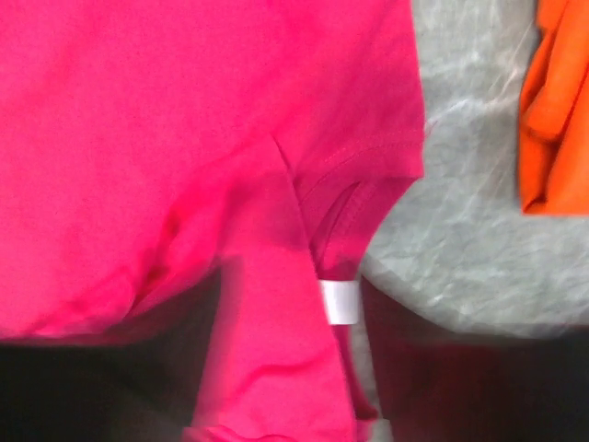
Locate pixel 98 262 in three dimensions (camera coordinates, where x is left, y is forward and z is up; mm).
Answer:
(107, 189, -23)

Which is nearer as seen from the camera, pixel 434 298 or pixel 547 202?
pixel 547 202

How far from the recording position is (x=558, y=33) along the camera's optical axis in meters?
0.179

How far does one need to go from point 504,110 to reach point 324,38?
0.115 metres

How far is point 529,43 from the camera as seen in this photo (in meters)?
0.200

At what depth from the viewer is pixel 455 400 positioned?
5.6 cm

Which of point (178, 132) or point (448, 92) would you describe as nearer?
point (178, 132)

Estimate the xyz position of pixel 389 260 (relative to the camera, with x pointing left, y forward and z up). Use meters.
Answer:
(-0.055, 0.225, -0.026)

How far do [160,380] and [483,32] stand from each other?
21.9cm

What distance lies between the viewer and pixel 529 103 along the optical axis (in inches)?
8.01

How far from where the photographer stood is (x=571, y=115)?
0.598 ft

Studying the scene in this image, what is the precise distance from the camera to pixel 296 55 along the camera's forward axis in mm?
177

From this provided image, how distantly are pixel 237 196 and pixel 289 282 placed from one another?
55 millimetres

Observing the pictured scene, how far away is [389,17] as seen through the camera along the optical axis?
18.0 centimetres

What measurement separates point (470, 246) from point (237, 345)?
0.521ft

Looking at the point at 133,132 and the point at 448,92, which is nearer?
the point at 133,132

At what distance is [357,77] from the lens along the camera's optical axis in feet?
0.611
